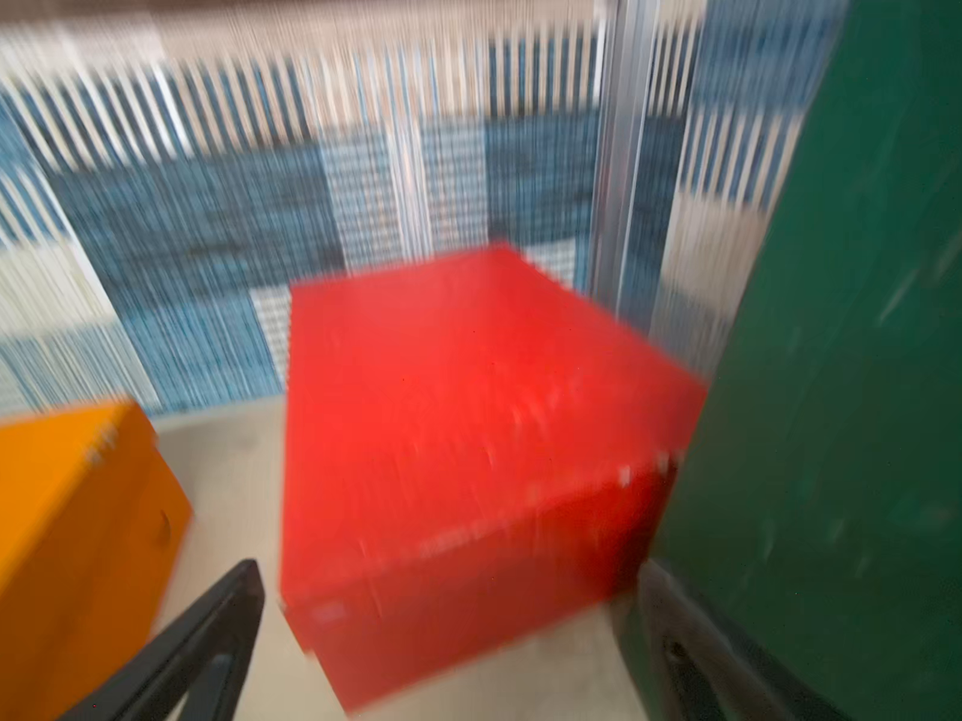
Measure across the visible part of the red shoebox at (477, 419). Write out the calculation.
Actual size ≈ 34.4 cm
Endpoints: (446, 257), (520, 634)
Size in the image = √((520 − 446)² + (634 − 257)²) = 384 px
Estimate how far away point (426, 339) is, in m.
0.33
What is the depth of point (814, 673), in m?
0.12
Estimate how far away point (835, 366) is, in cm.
10.4
